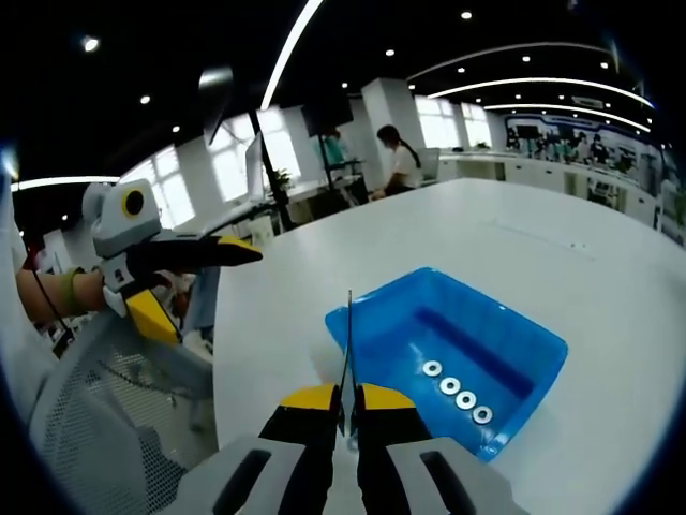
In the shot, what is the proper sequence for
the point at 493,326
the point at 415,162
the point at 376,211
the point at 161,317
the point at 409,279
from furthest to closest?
the point at 415,162 → the point at 376,211 → the point at 409,279 → the point at 493,326 → the point at 161,317

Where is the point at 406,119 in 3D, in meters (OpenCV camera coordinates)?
(1.071, -2.742, 3.222)

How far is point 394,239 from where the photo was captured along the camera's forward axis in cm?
45.0

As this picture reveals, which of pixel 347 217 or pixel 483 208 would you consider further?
pixel 347 217

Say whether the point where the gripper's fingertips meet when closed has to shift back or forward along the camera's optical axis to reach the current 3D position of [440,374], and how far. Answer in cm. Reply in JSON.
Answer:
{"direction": "forward", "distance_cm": 4.3}

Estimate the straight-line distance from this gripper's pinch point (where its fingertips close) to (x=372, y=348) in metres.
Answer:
0.092

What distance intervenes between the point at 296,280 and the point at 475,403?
332 mm

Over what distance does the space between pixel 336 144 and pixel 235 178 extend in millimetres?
2804

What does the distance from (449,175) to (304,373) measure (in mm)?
3124

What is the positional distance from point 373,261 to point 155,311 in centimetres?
33.4

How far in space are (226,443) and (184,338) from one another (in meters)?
0.677

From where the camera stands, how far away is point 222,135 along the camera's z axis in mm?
3158

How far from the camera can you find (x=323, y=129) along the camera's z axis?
1.564 meters

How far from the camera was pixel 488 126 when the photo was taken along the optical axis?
4703 mm

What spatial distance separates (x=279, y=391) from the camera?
19.4 cm

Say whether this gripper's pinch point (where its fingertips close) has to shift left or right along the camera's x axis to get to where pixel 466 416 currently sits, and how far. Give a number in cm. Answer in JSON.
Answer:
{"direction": "right", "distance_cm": 8.5}

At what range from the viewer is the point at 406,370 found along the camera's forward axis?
0.600 feet

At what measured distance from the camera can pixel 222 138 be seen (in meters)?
3.180

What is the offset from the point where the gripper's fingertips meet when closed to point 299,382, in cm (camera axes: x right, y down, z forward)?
(-4.9, 4.3, 7.4)

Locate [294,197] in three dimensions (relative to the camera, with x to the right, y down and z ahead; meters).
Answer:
(-0.473, -0.698, 1.944)

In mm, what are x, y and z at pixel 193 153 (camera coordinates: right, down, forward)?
(-2815, -2227, 3034)

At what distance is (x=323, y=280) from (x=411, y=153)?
6.594ft

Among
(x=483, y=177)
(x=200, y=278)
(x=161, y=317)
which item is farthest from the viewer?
(x=483, y=177)

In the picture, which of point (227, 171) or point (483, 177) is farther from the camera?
point (227, 171)

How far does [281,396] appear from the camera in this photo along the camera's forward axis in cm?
18.7

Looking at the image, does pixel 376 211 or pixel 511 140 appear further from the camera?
pixel 511 140

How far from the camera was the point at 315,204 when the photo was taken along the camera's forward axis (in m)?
2.794
